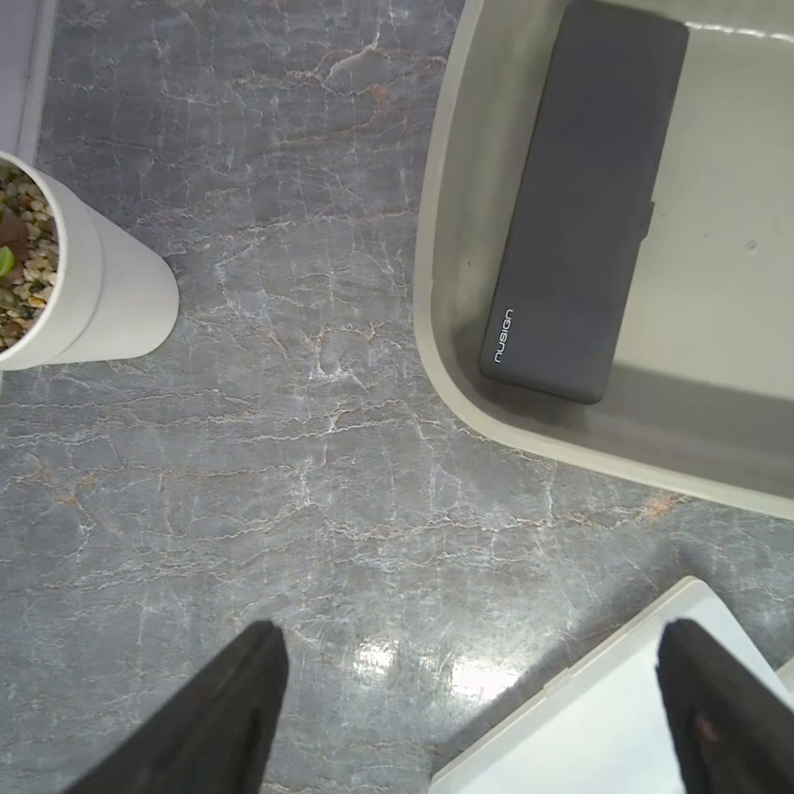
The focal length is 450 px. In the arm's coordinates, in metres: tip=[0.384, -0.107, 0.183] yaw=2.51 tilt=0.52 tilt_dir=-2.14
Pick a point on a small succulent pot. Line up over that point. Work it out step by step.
Small succulent pot: at (107, 299)
Spot straight below the gripper: (473, 497)
Offset right in the picture: about -0.178 m
Offset up in the picture: about 0.100 m
Picture right, in the arm's axes = (cos(yaw), sin(yaw)) = (cos(2.51), sin(2.51)) = (-0.807, 0.590)
Picture up, in the arm's axes = (-sin(yaw), cos(yaw)) = (-0.590, -0.807)
Move = offset right * picture right + offset up * picture up = -0.178 * (-0.807, 0.590) + 0.100 * (-0.590, -0.807) = (0.085, -0.186) m
New position = tip + move = (0.384, -0.107) + (0.085, -0.186) = (0.469, -0.293) m
Length of the move = sqrt(0.085^2 + (-0.186)^2) = 0.205 m
Already lined up (within 0.02 m)? 0.205 >= 0.02, so no
